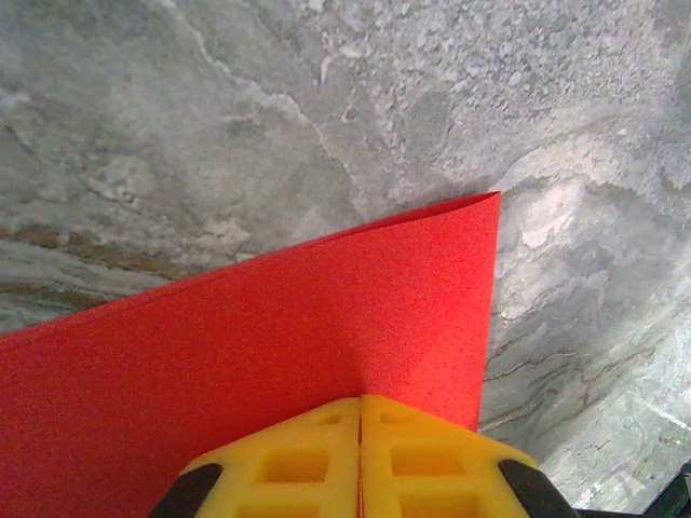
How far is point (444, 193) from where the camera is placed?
0.084 meters

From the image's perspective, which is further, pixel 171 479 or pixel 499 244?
pixel 499 244

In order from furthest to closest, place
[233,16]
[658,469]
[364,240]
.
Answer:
[658,469], [364,240], [233,16]

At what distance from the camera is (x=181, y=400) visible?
0.220ft

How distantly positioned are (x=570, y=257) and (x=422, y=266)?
6.0cm

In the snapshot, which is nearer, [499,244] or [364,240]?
[364,240]

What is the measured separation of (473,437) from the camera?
0.070 meters

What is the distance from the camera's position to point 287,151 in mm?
64

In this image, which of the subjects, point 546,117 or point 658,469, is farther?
point 658,469

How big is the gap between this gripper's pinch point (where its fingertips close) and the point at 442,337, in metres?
0.026

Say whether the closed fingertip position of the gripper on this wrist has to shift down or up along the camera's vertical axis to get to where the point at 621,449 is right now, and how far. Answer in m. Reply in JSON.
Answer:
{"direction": "down", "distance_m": 0.064}

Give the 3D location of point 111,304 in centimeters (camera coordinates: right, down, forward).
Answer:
(-3.3, 0.6, 5.7)

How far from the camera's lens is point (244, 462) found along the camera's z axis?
0.064 metres

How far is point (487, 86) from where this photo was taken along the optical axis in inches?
3.17

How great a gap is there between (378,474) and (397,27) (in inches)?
2.66

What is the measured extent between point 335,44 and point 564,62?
0.057 meters

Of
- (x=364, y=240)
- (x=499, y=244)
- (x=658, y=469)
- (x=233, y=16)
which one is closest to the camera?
(x=233, y=16)

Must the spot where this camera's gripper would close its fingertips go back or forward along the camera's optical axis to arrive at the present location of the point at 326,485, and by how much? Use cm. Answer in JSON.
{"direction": "back", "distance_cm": 3.5}

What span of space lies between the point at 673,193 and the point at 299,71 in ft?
0.471

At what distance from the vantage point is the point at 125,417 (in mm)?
63

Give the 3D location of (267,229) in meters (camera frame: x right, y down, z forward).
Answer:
(-0.013, -0.005, 0.067)

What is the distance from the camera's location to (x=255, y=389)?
74mm

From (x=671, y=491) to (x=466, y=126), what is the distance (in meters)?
0.395

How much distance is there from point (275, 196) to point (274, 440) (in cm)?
4.0

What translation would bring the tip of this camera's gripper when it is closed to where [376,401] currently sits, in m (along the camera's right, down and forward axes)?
(0.004, -0.007, -0.009)

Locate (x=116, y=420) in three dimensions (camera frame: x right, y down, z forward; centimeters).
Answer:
(-3.5, 2.4, 6.3)

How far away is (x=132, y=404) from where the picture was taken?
2.48 inches
